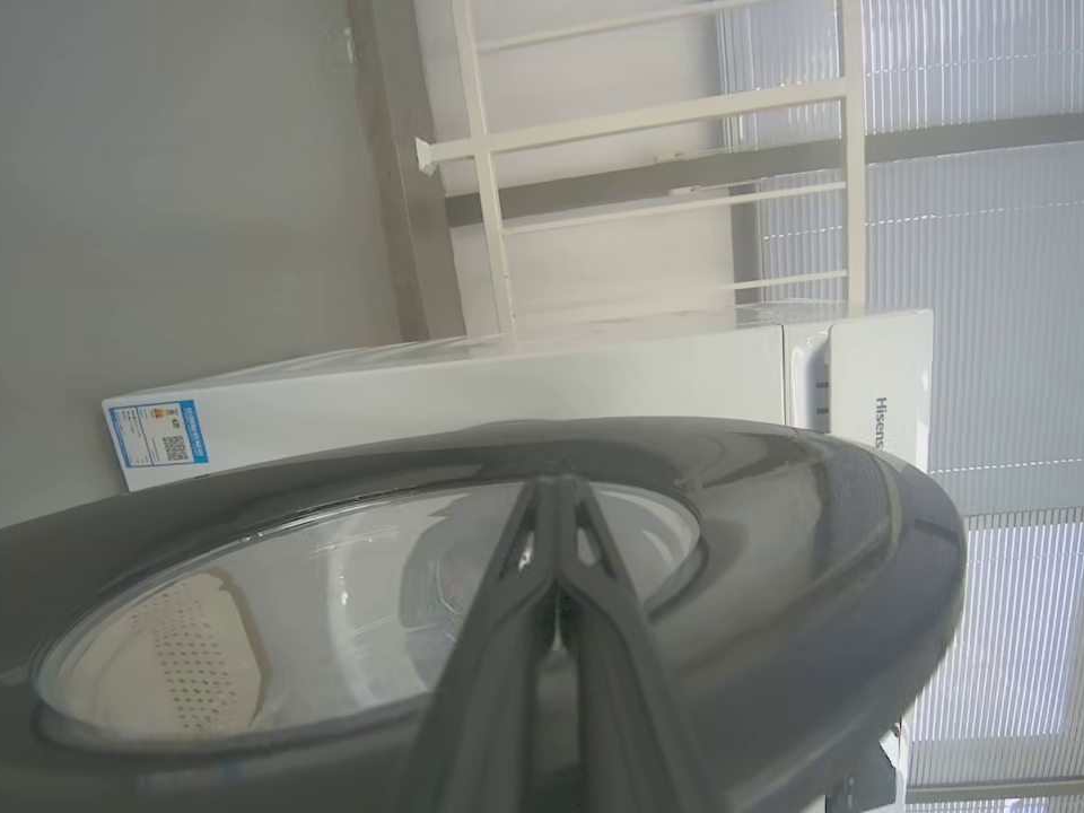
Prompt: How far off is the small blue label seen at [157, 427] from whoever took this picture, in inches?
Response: approx. 21.1 in

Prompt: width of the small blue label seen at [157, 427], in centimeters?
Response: approx. 6.4 cm

